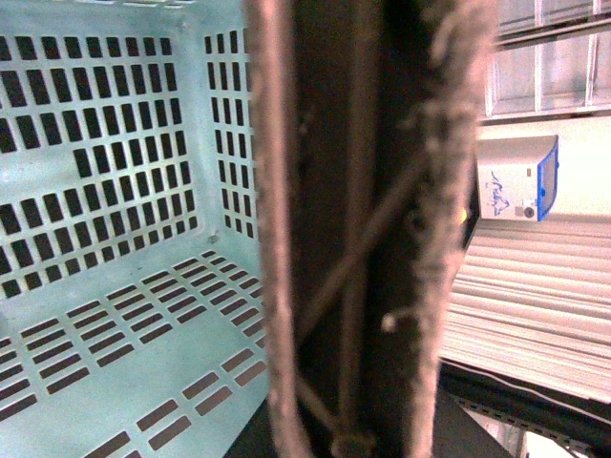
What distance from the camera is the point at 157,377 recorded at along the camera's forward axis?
23.9cm

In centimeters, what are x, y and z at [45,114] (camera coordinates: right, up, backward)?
(-16.6, 7.6, -24.1)

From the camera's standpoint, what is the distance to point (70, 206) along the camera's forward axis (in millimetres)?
267

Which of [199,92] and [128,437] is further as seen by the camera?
[199,92]

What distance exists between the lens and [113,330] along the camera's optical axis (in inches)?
10.59

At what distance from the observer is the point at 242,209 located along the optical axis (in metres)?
0.323

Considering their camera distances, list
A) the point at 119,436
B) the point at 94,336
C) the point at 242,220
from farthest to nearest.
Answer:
the point at 242,220 > the point at 94,336 > the point at 119,436

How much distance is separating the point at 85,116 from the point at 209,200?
0.111 m

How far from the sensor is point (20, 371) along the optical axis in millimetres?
242

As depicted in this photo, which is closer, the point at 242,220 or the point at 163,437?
the point at 163,437

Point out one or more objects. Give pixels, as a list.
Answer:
- white freezer (532, 157)
- blue logo (495, 191)

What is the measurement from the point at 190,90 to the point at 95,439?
24.0 cm

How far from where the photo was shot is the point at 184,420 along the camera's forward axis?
21.9cm

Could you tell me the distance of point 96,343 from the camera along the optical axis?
258 mm

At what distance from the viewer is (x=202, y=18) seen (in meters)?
0.270

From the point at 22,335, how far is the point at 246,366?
164mm

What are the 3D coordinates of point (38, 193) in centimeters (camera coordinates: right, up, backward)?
(-17.8, 2.7, -25.2)

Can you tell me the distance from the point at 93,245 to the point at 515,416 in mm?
836
